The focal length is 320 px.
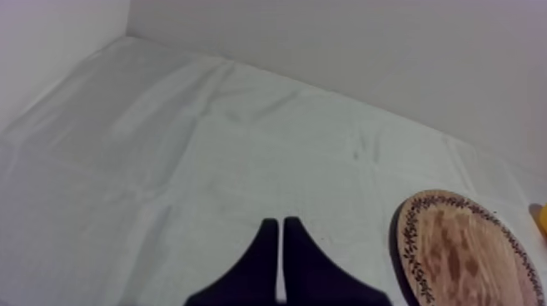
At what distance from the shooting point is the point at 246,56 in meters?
0.663

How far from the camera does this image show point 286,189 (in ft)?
1.369

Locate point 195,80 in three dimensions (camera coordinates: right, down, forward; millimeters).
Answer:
(-142, -132, 563)

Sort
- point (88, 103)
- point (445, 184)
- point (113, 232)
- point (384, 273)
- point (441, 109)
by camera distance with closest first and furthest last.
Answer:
point (113, 232) → point (384, 273) → point (88, 103) → point (445, 184) → point (441, 109)

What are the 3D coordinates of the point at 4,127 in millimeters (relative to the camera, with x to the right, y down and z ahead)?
(-384, -37, 340)

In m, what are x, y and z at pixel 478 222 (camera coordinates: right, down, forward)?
(0.355, 0.120, 0.466)

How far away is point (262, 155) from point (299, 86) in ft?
0.841

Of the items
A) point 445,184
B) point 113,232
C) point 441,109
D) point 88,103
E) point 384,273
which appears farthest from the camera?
point 441,109

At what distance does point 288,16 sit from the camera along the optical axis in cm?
61.2

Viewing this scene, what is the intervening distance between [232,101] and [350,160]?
22.0 centimetres

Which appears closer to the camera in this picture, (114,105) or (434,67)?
(114,105)

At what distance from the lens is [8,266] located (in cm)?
21.7

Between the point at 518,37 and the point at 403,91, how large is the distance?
33.1 cm

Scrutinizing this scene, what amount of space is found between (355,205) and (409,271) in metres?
0.121

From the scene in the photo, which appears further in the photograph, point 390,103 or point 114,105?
point 390,103

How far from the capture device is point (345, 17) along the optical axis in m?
0.603

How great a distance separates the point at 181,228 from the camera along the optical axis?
1.065 feet

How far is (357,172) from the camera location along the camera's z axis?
488 millimetres

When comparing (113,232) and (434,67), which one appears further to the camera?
(434,67)

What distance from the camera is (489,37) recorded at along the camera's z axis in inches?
22.46

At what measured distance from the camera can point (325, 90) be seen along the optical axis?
2.257 ft

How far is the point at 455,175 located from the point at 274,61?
44.7cm

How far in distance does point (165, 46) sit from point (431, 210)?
0.608 metres
